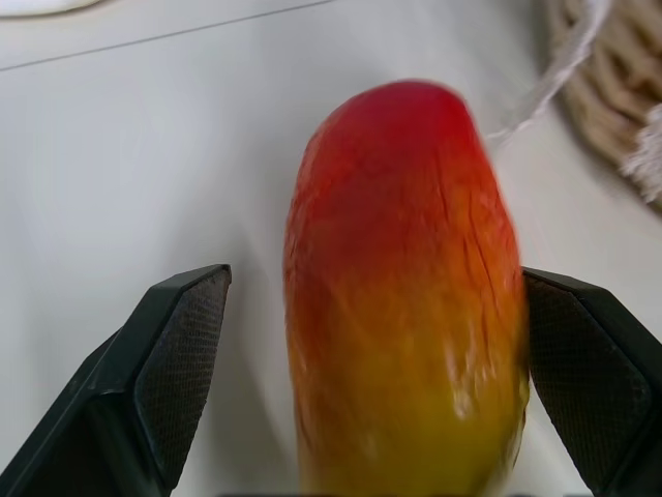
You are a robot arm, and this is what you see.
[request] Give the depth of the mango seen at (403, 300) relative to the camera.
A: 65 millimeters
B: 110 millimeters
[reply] A
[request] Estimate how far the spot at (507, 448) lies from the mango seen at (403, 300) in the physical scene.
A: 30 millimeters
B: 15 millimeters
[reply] A
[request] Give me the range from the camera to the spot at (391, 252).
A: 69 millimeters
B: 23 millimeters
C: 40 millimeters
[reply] A
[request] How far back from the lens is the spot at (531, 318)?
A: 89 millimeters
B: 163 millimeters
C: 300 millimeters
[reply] A
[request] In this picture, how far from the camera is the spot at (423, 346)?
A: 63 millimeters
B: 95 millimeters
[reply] A
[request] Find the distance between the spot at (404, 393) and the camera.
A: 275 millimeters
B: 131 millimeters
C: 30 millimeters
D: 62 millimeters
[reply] D
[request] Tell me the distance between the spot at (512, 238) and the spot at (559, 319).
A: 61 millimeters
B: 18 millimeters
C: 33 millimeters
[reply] B
